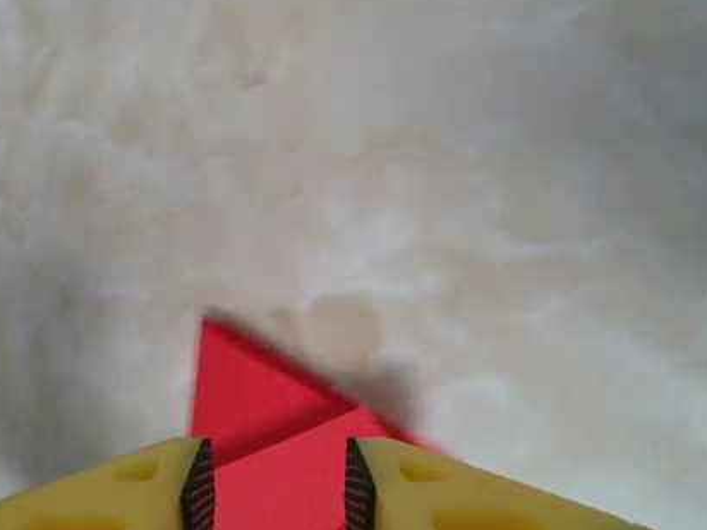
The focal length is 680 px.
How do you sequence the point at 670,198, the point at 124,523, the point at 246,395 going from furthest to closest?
the point at 246,395, the point at 670,198, the point at 124,523

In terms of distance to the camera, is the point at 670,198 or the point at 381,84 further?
the point at 381,84

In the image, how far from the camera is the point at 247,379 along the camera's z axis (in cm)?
19.9

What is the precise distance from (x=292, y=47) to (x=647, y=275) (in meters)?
0.105

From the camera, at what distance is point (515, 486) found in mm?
78

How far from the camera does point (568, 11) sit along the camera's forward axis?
132 mm

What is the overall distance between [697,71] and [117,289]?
0.661ft

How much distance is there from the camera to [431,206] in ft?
0.514

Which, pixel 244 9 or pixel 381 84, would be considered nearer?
pixel 381 84

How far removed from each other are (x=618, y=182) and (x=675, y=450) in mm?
49

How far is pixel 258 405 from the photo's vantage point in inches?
7.81

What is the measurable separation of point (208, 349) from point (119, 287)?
0.202 feet

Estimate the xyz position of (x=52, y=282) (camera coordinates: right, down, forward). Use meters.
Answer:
(-0.132, 0.008, 0.285)

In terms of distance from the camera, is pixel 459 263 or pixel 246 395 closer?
pixel 459 263

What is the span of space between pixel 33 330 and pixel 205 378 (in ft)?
0.450

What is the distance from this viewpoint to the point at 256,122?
191mm

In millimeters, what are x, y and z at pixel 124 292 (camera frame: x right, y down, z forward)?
(-86, 10, 246)

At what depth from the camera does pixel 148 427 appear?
244 mm

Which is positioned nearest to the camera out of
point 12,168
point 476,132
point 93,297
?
point 476,132

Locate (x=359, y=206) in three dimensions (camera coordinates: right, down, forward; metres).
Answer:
(0.001, -0.015, 0.170)

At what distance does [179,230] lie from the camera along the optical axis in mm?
220

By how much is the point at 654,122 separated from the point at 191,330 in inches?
5.96

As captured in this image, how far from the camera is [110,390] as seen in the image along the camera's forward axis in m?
0.259
